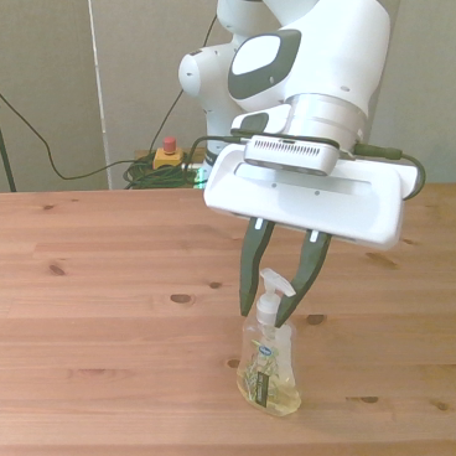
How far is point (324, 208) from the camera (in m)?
0.466
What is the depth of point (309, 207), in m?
0.473
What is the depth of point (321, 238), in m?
0.467
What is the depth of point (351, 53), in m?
0.472
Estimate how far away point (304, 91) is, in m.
0.482
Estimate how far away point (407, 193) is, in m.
0.446
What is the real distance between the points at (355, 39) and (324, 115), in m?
0.083
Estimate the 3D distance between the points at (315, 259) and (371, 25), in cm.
23.6
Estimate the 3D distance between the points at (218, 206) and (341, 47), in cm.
19.9
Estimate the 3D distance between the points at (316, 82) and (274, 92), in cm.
5.8
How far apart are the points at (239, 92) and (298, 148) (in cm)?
11.0
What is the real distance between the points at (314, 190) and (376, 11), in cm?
18.8
